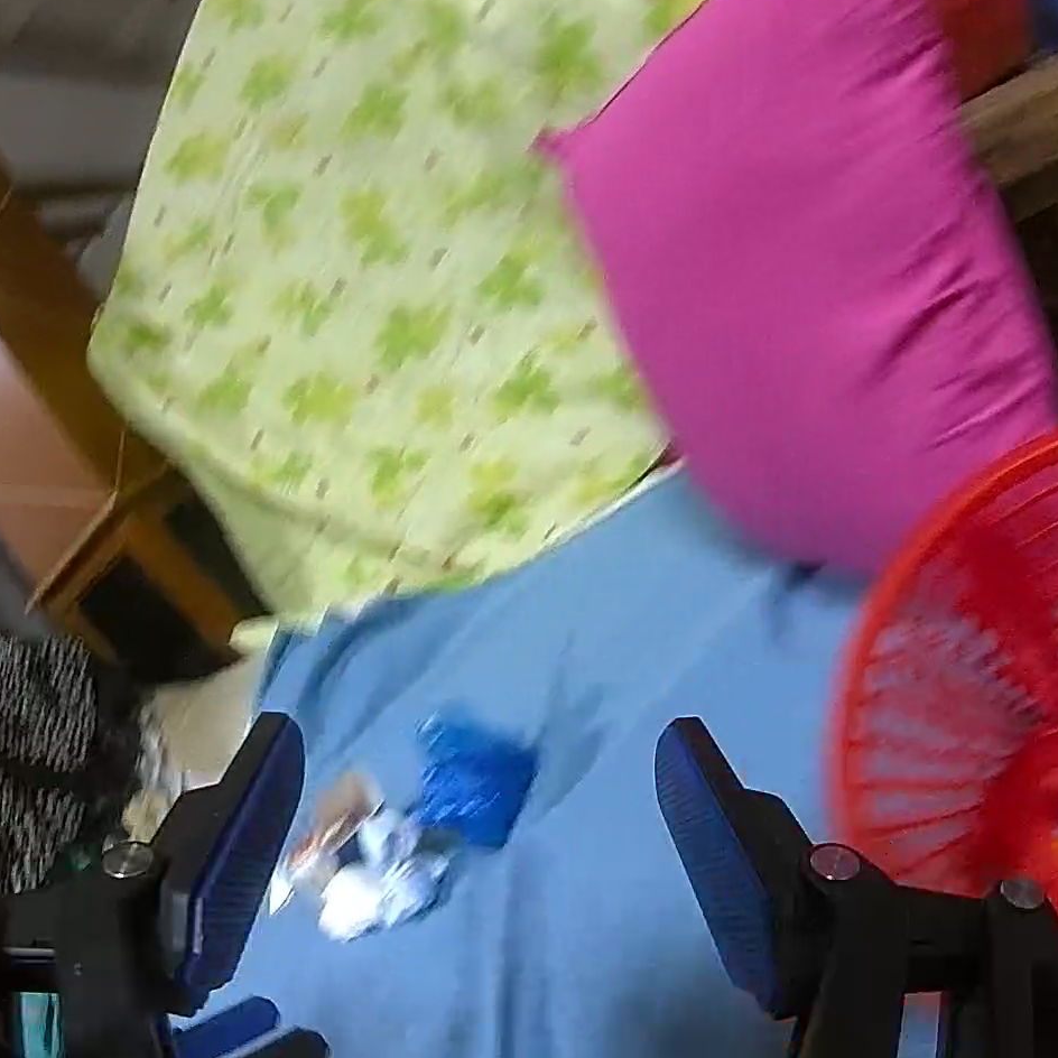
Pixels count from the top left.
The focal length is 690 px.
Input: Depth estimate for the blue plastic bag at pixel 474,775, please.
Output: 450 mm.
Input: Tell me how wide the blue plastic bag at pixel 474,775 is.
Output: 74 mm.
